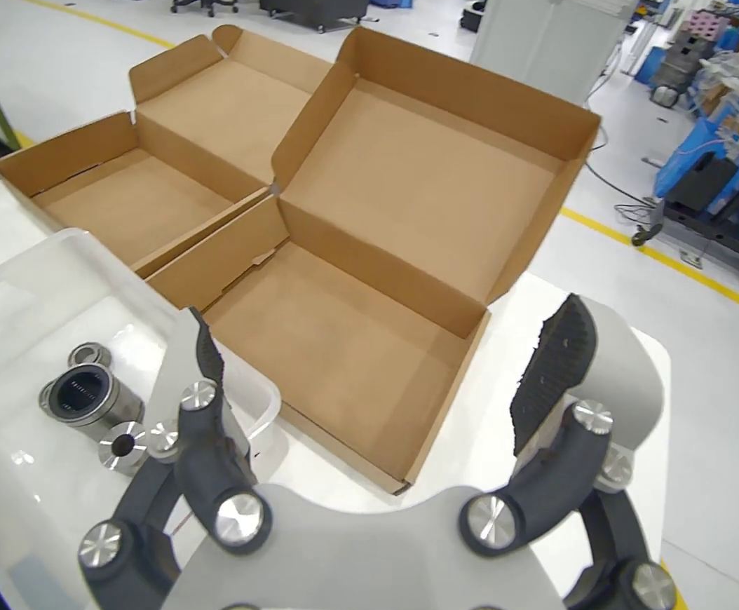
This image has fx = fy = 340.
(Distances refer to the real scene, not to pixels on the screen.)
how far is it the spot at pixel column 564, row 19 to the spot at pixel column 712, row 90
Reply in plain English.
roughly 231.7 centimeters
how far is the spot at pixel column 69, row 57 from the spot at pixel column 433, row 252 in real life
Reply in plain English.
Around 302.8 centimeters, point to point.
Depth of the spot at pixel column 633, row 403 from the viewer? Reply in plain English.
About 7.4 centimeters.
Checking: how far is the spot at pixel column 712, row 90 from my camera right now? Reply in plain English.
I'd estimate 284.9 centimeters.
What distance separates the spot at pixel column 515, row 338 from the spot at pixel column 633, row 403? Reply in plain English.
Approximately 38.7 centimeters.
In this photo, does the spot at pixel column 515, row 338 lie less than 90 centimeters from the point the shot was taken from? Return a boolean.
true
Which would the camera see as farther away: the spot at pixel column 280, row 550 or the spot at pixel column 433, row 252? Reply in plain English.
The spot at pixel column 433, row 252 is deeper.
